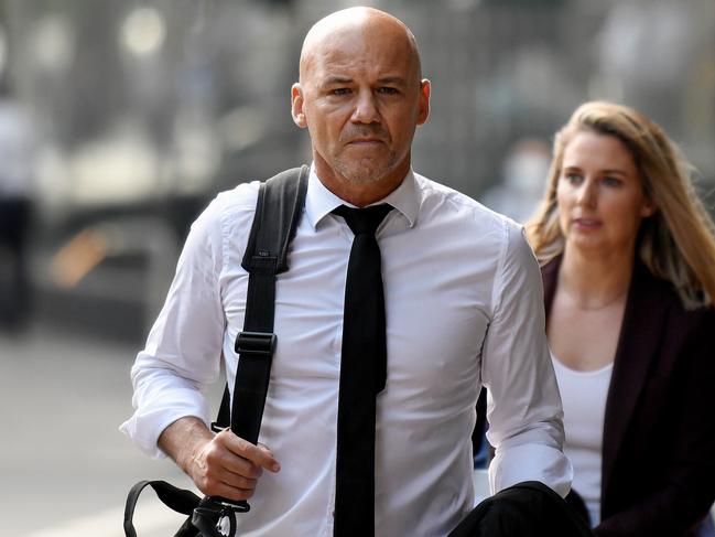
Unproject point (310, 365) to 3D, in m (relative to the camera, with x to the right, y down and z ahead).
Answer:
(-0.09, 0.18, 5.02)

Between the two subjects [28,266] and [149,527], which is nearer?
[149,527]

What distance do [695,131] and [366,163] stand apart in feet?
51.5

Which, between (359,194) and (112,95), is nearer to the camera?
(359,194)

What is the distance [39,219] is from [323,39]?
19.8 meters

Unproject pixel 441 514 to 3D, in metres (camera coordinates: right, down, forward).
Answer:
(0.16, 0.46, 5.12)

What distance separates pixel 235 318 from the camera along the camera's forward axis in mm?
5125

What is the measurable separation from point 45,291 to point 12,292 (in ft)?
0.98

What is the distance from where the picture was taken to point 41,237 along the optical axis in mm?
24626

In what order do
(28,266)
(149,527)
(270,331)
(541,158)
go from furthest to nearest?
1. (28,266)
2. (541,158)
3. (149,527)
4. (270,331)

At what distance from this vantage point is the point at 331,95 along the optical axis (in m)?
5.01

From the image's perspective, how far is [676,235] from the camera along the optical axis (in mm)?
7582

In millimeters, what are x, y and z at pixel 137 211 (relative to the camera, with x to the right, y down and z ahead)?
(-1861, -484, 23219)

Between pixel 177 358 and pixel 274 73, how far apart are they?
16021mm

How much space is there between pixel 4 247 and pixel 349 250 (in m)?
19.5

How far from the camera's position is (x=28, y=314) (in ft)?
80.4

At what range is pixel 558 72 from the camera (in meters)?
20.9

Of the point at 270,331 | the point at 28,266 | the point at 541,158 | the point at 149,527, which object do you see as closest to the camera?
the point at 270,331

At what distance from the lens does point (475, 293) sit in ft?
16.9

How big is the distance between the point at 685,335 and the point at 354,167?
2.29 metres

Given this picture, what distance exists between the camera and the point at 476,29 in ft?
68.7

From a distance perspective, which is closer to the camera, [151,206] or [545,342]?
[545,342]

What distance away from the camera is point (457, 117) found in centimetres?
2119
